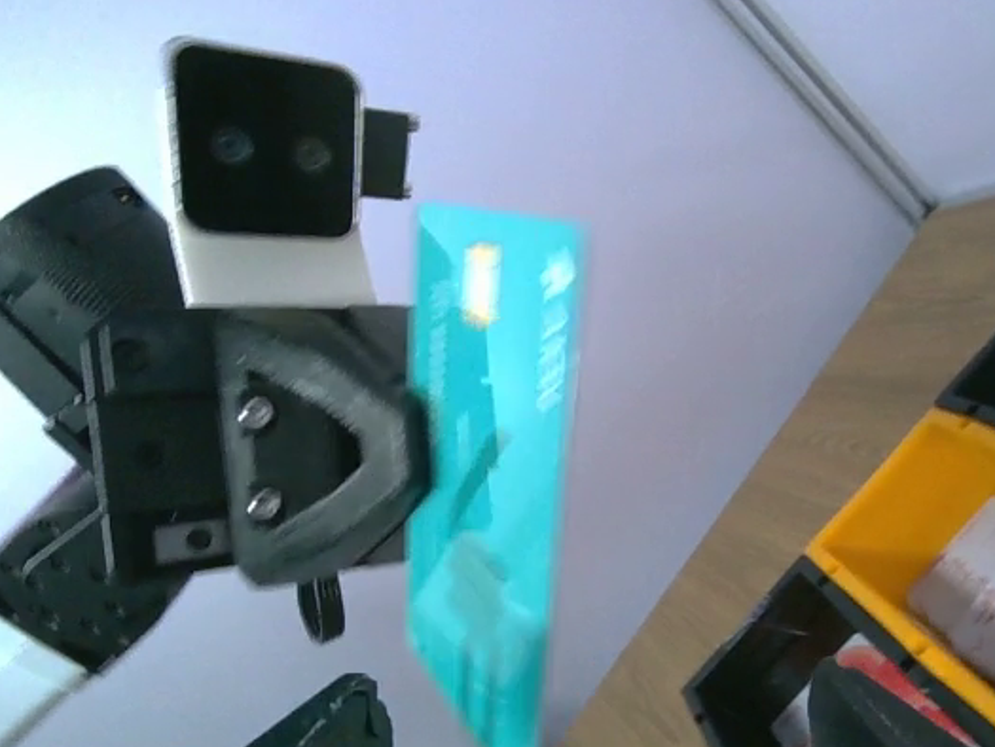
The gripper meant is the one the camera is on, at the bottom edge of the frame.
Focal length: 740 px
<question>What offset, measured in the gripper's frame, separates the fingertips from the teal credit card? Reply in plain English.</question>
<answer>1.3 centimeters to the left, 5.0 centimeters up and 2.5 centimeters forward to get there.</answer>
